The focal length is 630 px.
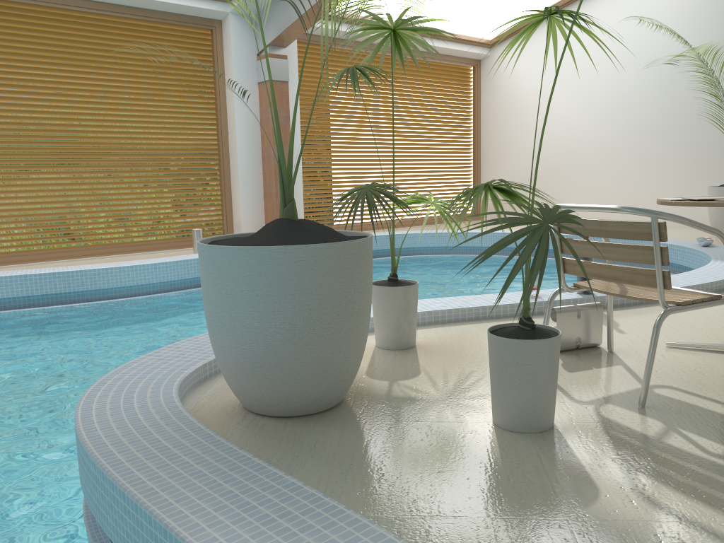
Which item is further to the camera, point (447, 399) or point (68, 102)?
point (68, 102)

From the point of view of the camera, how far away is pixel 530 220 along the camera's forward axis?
179 centimetres

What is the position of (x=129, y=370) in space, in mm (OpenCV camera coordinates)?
(-982, 420, 2650)

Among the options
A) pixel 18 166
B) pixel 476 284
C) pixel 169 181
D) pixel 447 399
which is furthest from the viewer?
pixel 169 181

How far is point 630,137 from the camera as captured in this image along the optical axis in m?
9.75

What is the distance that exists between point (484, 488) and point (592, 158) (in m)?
9.52

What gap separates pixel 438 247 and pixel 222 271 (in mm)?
7101

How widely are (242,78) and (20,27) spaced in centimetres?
261

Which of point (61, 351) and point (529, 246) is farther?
point (61, 351)

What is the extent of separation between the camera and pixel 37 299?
19.4 feet

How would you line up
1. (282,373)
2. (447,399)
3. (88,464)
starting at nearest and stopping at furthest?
(88,464), (282,373), (447,399)

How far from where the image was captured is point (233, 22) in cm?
825

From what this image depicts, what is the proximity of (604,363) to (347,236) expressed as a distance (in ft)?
4.36

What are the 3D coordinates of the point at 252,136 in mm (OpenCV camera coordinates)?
(-1506, -1854, 8588)

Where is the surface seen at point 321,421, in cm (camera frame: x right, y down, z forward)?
(-15, 54, 225)

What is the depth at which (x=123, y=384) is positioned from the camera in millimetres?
2474

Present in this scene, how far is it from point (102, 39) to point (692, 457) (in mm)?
7920

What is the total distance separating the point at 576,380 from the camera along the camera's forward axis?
2625mm

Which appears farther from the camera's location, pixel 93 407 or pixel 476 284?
pixel 476 284

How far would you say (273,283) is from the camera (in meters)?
2.08

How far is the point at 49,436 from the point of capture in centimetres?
283

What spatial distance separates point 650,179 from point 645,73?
158 cm

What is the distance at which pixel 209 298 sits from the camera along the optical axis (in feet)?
7.28
